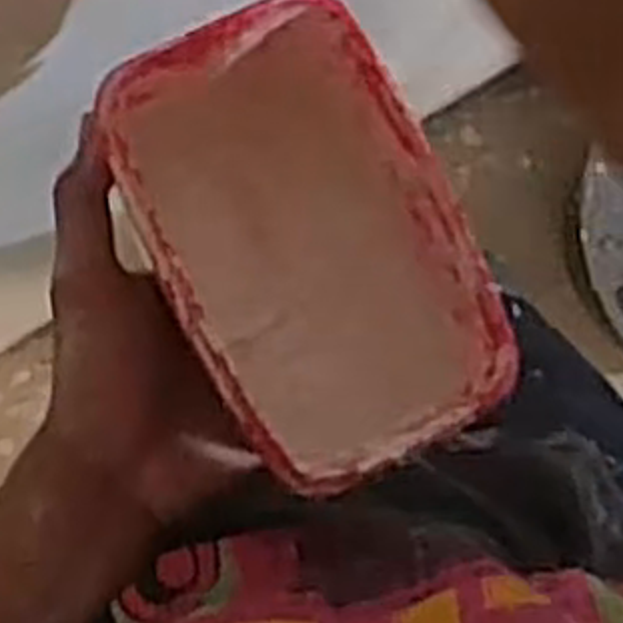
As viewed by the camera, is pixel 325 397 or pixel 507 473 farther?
pixel 507 473

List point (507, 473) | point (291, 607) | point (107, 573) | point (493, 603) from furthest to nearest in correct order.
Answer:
point (507, 473) > point (107, 573) > point (291, 607) > point (493, 603)

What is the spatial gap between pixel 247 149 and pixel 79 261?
0.076 metres

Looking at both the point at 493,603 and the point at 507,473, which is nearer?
the point at 493,603

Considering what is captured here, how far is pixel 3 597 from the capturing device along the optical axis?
1.687 feet

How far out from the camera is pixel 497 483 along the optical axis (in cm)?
60.9

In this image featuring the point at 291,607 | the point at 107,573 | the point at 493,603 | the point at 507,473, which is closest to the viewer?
the point at 493,603

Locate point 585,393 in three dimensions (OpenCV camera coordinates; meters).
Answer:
(0.162, 0.049, 0.866)

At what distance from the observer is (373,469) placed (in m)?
0.479

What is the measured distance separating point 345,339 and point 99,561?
4.83 inches

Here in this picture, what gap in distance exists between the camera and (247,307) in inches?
22.00

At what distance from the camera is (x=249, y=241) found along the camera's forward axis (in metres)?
0.554

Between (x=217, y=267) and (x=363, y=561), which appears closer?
(x=363, y=561)

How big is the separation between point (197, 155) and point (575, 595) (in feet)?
0.696

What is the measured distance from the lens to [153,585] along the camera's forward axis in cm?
52.5

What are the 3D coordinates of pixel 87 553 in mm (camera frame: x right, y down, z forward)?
(-80, 87, 520)

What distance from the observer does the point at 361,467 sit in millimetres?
480

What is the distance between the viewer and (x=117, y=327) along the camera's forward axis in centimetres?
53.3

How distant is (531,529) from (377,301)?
0.388 ft

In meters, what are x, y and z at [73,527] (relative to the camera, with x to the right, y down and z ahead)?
(-0.086, 0.078, 0.521)

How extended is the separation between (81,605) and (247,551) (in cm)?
6.3

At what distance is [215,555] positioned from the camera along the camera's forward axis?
520 millimetres

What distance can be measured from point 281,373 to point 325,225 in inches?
2.35
